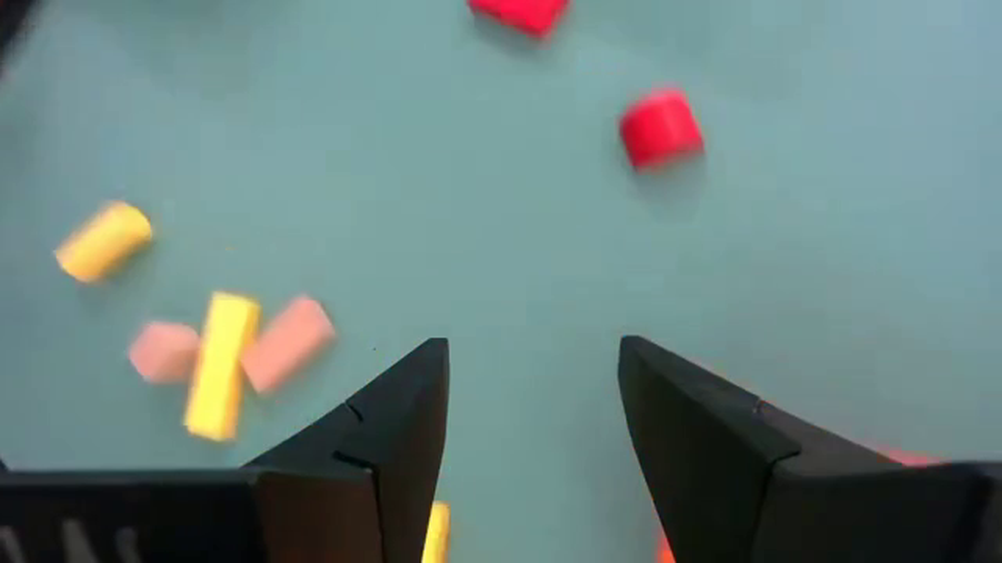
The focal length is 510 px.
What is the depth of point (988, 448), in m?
0.212
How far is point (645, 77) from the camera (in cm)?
28.6
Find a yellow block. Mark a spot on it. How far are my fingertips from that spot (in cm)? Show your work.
Where the fingertips would meet: at (548, 366), depth ≈ 10.9 cm
Yellow block: at (227, 333), depth ≈ 33.4 cm
Forward = object depth - fingertip depth = 33.4 - 10.9 = 22.5 cm
Right of the fingertips ≈ -18.9 cm
Down from the fingertips ≈ 1.8 cm
Straight-line distance = √(forward² + right² + down²) = √(22.5² + (-18.9)² + 1.8²) = 29.4 cm
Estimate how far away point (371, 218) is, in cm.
33.0
